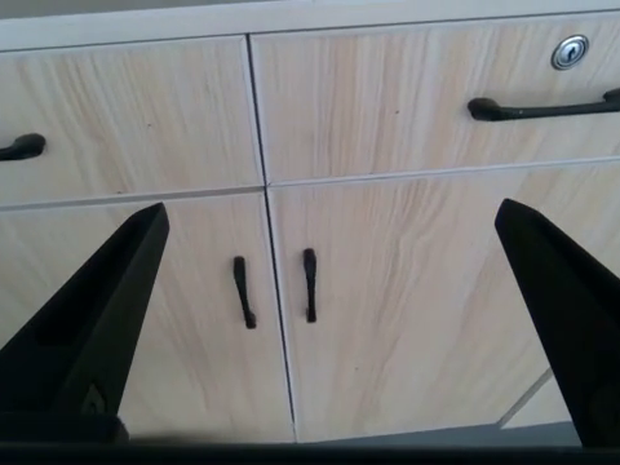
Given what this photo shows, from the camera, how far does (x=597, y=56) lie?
351 mm

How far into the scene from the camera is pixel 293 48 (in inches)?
12.13

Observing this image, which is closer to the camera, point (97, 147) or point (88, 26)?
point (88, 26)

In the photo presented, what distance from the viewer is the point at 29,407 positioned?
61mm

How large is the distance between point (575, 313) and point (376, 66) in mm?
287

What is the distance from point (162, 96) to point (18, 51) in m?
0.093

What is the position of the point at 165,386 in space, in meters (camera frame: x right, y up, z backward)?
(-0.261, -0.280, -0.761)

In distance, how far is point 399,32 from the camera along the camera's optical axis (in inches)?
12.29

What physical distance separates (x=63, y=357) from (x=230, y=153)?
0.317 m

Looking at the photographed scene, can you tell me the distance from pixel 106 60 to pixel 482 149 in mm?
338

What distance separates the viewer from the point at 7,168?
34.5 centimetres

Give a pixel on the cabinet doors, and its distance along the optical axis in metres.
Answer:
(274, 284), 0.547 metres

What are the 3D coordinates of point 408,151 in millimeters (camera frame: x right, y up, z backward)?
(97, 79, -413)

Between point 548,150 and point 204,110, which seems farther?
point 548,150

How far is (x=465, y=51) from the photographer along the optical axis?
0.332m

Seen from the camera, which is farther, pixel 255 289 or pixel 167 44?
pixel 255 289

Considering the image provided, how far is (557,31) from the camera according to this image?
327 millimetres

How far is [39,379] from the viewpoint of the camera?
65mm
